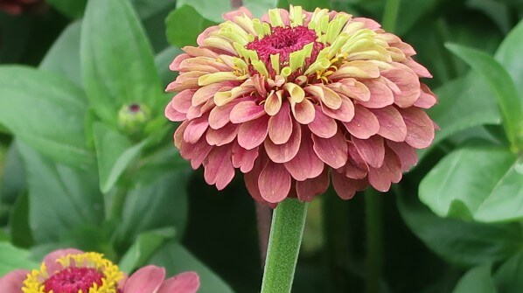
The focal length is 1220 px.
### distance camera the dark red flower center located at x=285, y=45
35.4 centimetres

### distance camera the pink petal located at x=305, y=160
33.2 centimetres

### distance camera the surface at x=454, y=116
48.2 centimetres

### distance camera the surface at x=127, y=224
52.9 centimetres

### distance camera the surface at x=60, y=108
52.0 centimetres

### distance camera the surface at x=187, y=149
34.9 centimetres

